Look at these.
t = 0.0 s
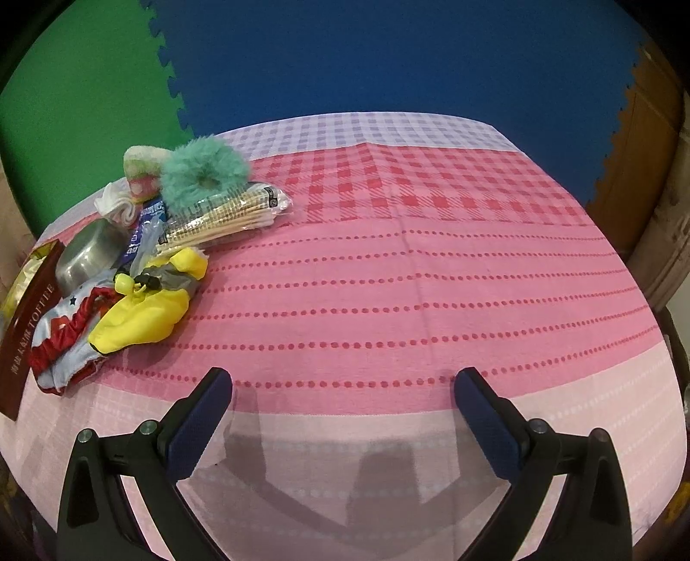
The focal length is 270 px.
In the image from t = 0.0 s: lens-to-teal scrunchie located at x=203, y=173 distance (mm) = 187
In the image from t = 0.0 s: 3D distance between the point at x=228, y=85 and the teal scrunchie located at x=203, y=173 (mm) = 312
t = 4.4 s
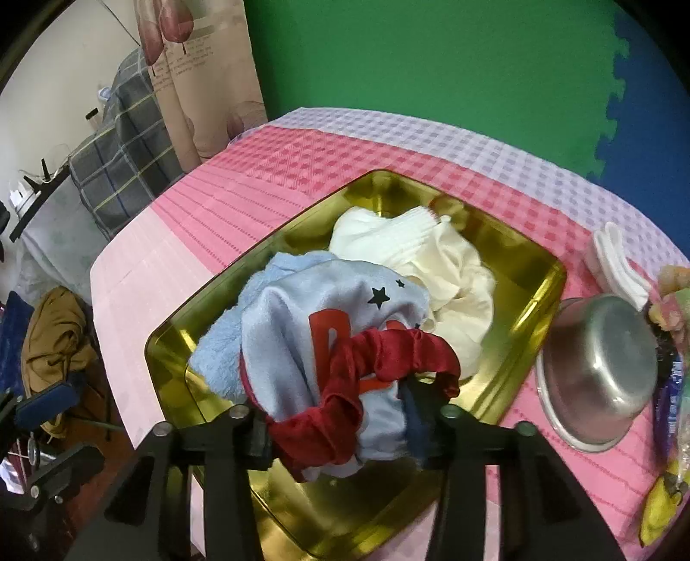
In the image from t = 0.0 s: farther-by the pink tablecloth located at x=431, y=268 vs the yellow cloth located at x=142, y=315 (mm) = 40
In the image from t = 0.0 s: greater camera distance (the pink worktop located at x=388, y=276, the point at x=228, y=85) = point at x=228, y=85
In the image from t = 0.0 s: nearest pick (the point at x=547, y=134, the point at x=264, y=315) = point at x=264, y=315
